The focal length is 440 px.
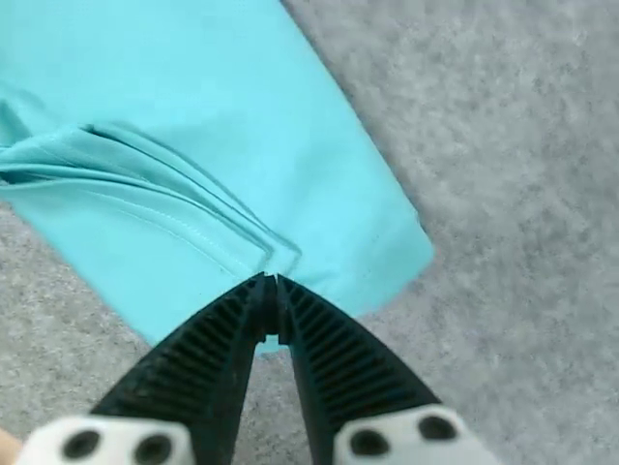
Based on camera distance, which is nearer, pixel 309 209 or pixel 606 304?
pixel 309 209

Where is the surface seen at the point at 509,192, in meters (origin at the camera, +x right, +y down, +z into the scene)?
(0.094, -0.016, 0.201)

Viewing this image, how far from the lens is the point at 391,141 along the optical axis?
0.190 meters

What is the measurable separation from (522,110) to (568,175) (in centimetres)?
3.9

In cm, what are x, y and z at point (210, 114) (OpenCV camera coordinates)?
(-3.9, -4.7, 18.4)

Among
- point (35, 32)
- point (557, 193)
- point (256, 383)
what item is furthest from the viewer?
point (256, 383)

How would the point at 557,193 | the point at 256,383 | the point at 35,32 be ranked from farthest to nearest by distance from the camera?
the point at 256,383
the point at 557,193
the point at 35,32

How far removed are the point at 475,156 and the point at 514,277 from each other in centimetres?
6.7

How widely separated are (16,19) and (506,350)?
27.0cm

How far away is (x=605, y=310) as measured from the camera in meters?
0.228

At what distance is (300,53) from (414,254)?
10.3 centimetres

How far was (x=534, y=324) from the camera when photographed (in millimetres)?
229

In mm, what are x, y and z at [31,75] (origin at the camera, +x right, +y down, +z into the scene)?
(-109, -61, 176)

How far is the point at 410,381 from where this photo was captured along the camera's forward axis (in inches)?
3.57

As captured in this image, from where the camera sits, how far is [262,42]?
0.568 feet

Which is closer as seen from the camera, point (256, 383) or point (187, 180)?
point (187, 180)

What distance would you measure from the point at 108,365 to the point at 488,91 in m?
0.225

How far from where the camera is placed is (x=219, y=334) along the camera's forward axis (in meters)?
0.105

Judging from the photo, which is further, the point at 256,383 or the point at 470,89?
the point at 256,383

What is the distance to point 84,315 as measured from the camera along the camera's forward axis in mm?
219

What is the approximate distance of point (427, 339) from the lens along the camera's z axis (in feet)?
0.757

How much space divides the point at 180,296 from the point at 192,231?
0.112 feet

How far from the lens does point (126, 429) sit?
75mm
